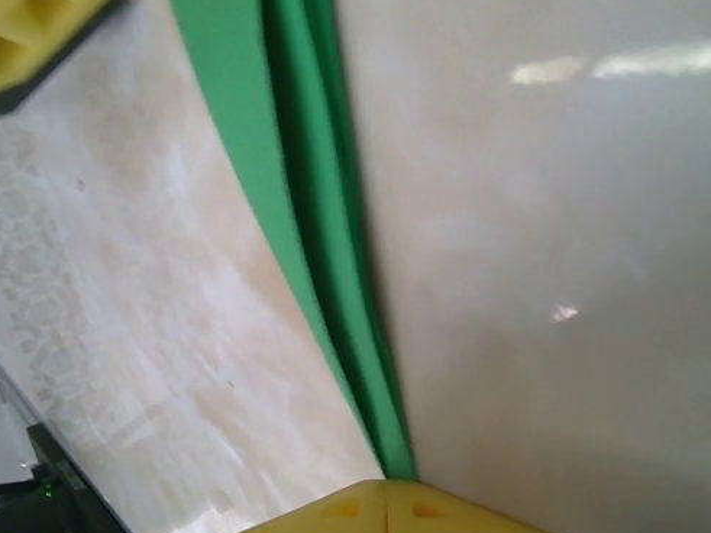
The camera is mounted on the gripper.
- Estimate depth: point (196, 57). Use inches.
- Measured from the camera, point (196, 57) is 3.7 inches away.
- Find the distance between point (607, 232) and the camera. Use inches.
- The camera depth at point (607, 232) is 2.0 inches.
- Distance of point (251, 507) from the lens? Use inches.
- Along the camera's viewing axis, point (251, 507) is 5.6 inches out.
- Compute the depth of point (133, 523) in camera coordinates. Use inches.
- From the lens, point (133, 523) is about 10.6 inches away.
- Estimate the camera's range to point (277, 281). Use inches.
- The distance from the camera to point (277, 281) is 3.9 inches.
